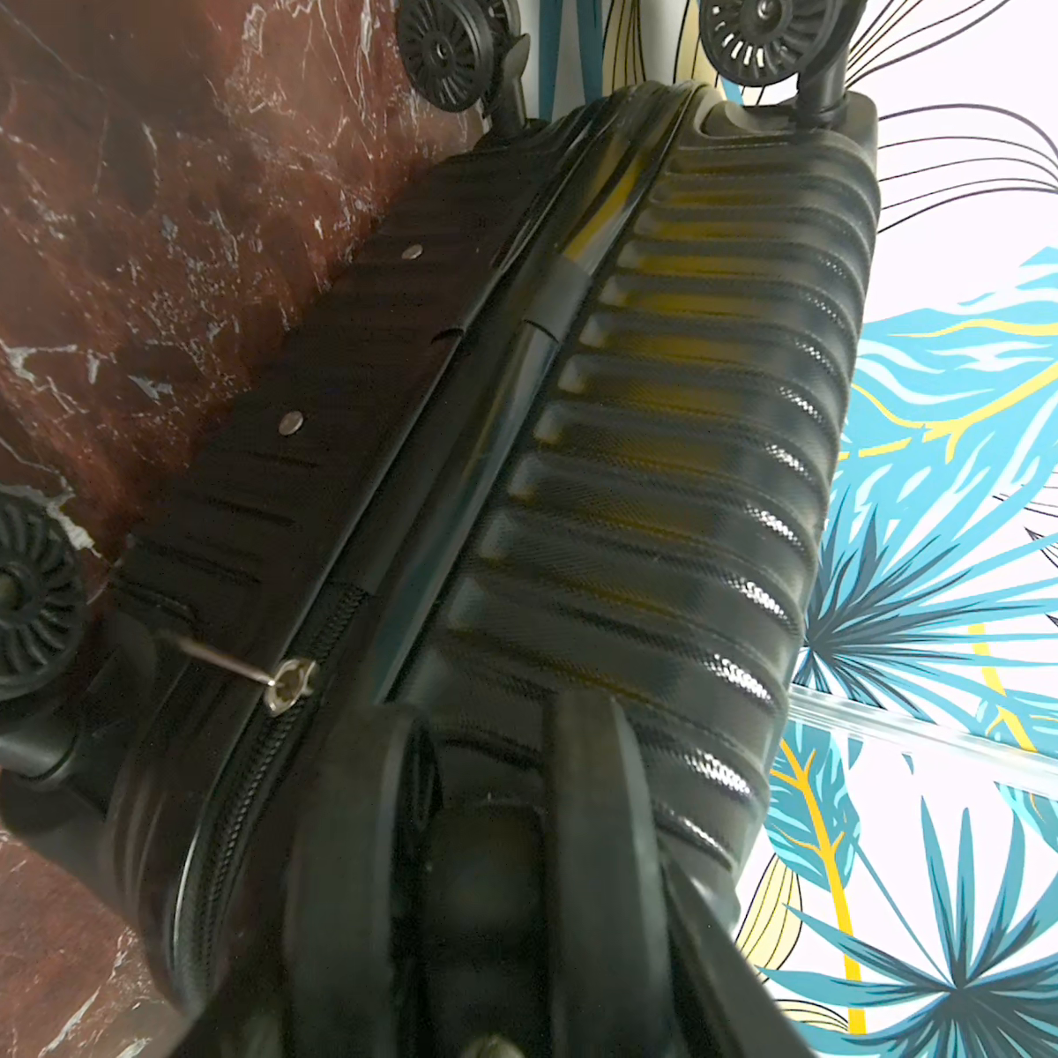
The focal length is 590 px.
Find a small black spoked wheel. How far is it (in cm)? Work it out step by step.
Location: (762, 38)
Opposite edges: (702, 43), (823, 43)
Apparent span = 823 − 702 = 121 px
Actual span ≈ 4.2 cm
Depth = focal length × actual span ÷ apparent span = 590 × 4.2 ÷ 121 = 20.5 cm
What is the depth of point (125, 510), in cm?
22.6
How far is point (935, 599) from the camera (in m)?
0.633
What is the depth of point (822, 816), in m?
0.743
